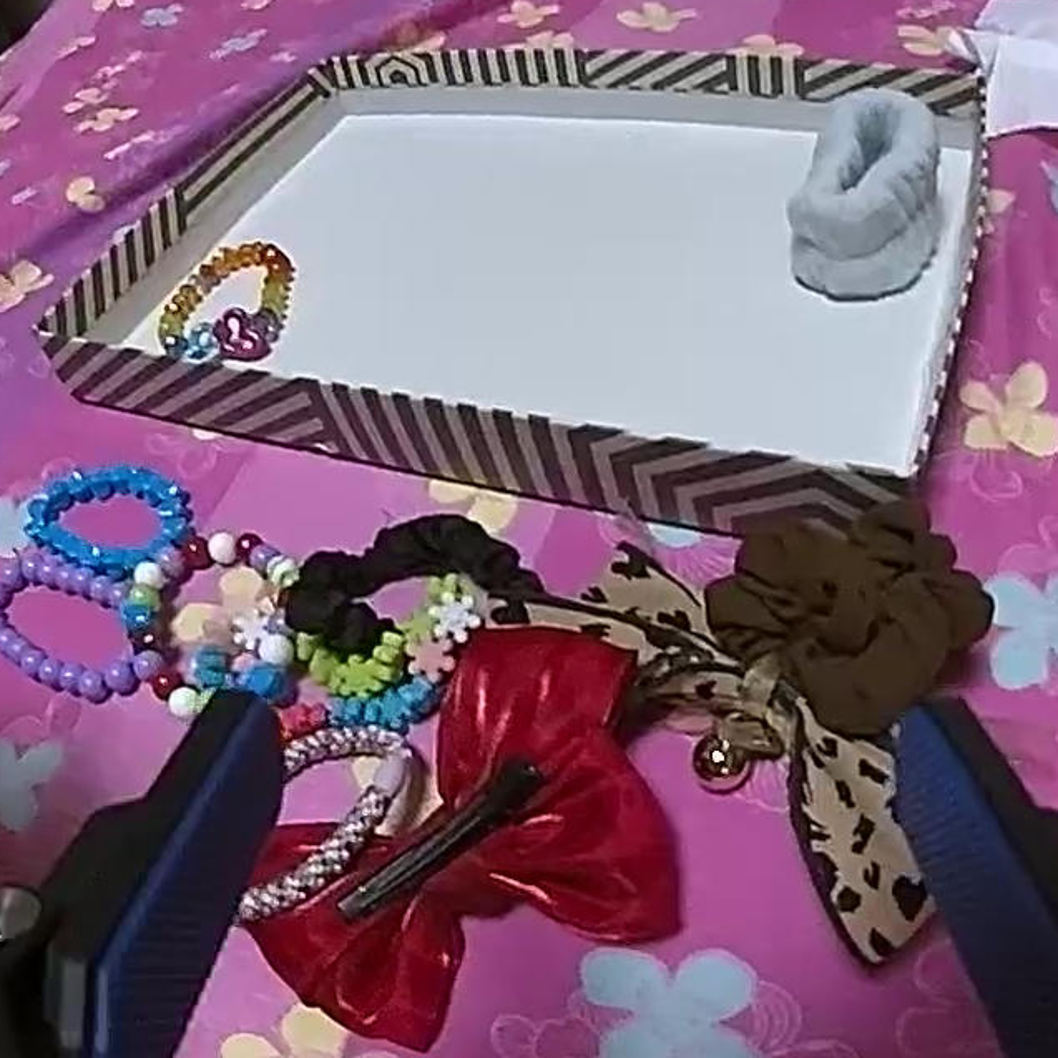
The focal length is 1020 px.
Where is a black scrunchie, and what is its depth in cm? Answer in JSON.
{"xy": [336, 582], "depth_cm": 27.4}
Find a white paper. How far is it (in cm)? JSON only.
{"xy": [1055, 65], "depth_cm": 41.0}
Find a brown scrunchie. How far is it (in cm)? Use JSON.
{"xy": [861, 612], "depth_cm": 21.7}
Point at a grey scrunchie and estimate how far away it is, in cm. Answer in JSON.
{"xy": [861, 215], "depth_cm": 31.5}
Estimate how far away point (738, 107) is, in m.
0.430
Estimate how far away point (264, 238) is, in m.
0.442
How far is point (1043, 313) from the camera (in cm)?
32.0
